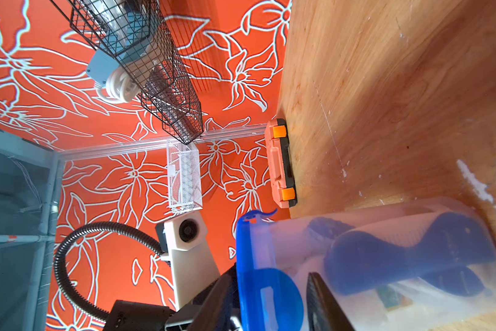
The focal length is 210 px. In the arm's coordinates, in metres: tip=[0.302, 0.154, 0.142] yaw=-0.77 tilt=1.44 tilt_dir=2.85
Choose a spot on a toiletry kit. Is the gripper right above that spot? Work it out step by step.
Toiletry kit: pixel (405, 258)
Spot straight below the gripper: (278, 284)
Gap right in the image: about -0.002 m
Gap up in the image: about -0.008 m (measured parallel to the ground, though from here the point appears above the landing spot)
Image right, in the arm's axes = (cos(yaw), sin(yaw)) = (cos(-0.77), sin(-0.77)) = (0.718, -0.696)
Image up, in the arm's axes = (-sin(yaw), cos(yaw)) = (0.696, 0.718)
Move = gap right * image right + gap up * image up = -0.002 * (0.718, -0.696) + (-0.008) * (0.696, 0.718) = (-0.007, -0.004) m
New position = tip + move = (0.302, 0.154) + (-0.007, -0.004) = (0.295, 0.150) m
Length of the move = sqrt((-0.007)^2 + (-0.004)^2) = 0.008 m
Lined up (within 0.02 m)? 0.008 < 0.02, so yes
